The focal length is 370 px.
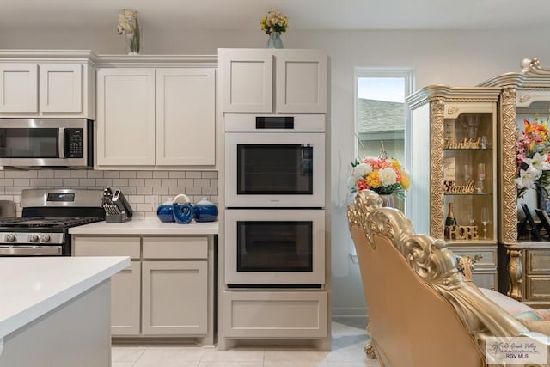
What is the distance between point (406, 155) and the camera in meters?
3.29

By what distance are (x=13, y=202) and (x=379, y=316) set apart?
125 inches

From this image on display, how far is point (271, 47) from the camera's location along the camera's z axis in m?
2.78

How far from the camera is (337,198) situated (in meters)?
3.25

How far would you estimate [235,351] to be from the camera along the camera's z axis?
8.54 feet

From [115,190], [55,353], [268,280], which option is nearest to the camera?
[55,353]

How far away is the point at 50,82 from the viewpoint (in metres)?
2.80

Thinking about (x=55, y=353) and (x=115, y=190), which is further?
(x=115, y=190)

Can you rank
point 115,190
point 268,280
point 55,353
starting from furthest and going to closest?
point 115,190 > point 268,280 > point 55,353

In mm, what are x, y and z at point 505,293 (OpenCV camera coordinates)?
(1742, 831, 2764)

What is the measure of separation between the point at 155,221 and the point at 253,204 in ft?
3.20

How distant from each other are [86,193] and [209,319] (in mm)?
1525

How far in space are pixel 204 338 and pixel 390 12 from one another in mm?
2864

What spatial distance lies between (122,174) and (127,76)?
84 centimetres

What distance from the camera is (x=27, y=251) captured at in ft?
8.13

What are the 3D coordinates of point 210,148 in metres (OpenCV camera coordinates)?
(-0.50, -0.28, 2.88)

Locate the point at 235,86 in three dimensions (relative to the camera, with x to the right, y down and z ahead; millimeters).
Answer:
(-280, -681, 2568)

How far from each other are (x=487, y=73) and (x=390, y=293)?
278cm

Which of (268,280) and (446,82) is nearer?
(268,280)

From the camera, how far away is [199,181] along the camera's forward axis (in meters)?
3.20

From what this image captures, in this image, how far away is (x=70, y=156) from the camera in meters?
2.82

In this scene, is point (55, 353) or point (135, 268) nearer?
point (55, 353)

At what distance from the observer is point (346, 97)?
323 cm
